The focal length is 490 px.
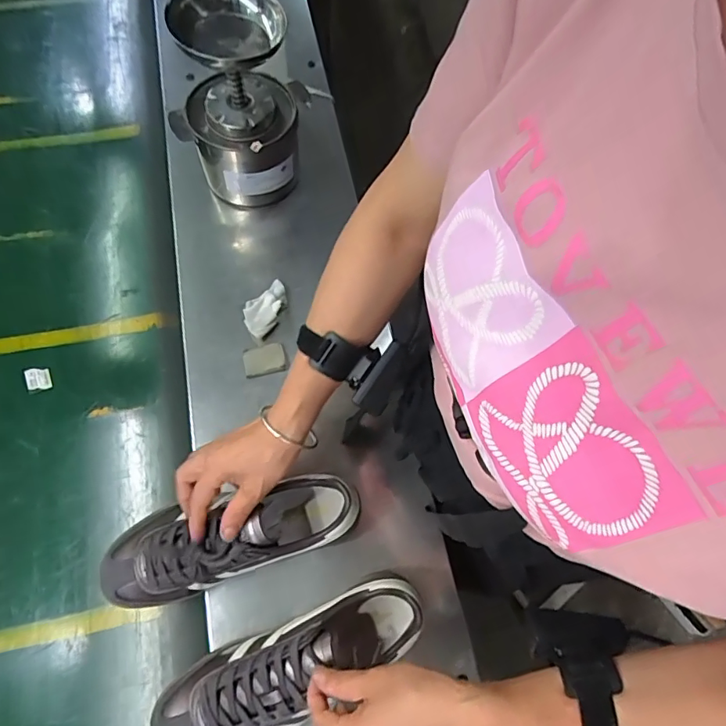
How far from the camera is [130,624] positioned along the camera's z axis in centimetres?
54.4

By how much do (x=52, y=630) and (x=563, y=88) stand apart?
674 millimetres

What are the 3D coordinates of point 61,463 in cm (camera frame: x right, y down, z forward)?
(-36.9, 12.3, 60.5)

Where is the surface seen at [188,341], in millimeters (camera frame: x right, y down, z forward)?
(-219, -27, 618)

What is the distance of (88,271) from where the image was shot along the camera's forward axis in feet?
2.362

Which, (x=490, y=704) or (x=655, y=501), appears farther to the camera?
(x=490, y=704)

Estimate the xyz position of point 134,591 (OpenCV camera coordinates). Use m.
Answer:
(-0.228, 0.228, 0.493)

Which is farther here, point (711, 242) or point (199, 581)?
point (199, 581)

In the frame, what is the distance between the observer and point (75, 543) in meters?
0.569

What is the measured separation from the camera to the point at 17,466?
0.601 meters

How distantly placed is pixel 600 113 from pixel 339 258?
0.238 metres

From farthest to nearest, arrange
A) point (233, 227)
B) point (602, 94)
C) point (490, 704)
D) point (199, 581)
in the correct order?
point (233, 227), point (199, 581), point (490, 704), point (602, 94)

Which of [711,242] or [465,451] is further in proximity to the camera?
[465,451]

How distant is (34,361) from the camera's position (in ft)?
2.133

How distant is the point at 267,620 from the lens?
53.7 centimetres

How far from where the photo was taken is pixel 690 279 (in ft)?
0.620

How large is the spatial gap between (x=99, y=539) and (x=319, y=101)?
0.736m

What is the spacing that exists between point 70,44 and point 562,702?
1.240 m

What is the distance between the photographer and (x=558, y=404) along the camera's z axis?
9.77 inches

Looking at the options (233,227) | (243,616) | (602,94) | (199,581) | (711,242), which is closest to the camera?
(711,242)

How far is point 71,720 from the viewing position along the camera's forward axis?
0.510m

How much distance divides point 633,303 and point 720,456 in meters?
0.068

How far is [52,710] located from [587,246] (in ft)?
2.163
